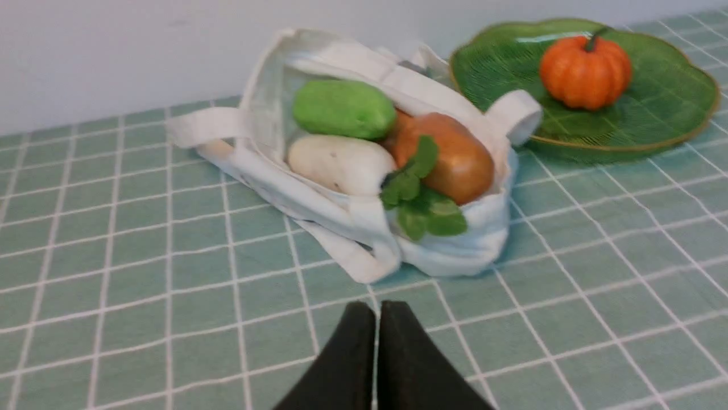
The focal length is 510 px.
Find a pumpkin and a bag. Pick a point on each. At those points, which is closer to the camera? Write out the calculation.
Pumpkin: pixel (584, 70), depth ≈ 49.9 cm
Bag: pixel (347, 221), depth ≈ 36.8 cm
Depths: 36.8 < 49.9
Answer: bag
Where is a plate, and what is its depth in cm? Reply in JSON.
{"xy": [658, 115], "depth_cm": 51.6}
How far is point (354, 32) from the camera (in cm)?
57.9
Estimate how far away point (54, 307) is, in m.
0.38
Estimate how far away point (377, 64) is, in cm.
44.9
